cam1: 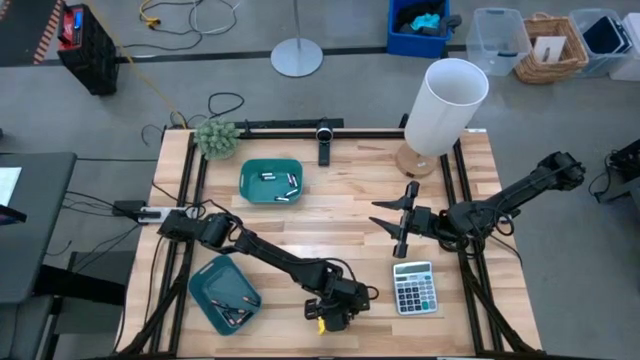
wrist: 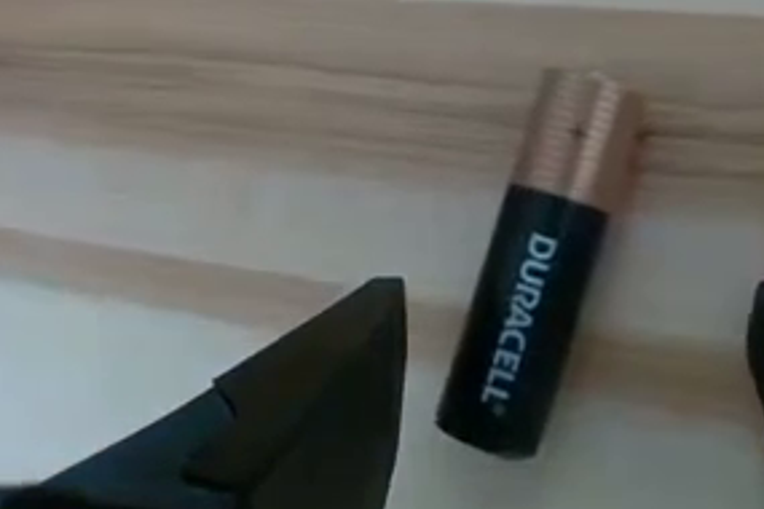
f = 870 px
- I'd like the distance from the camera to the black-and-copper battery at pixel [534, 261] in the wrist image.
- 10.5 centimetres
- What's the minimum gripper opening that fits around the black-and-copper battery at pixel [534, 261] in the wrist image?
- 1.3 centimetres
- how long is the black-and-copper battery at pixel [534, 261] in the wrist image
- 4.8 centimetres
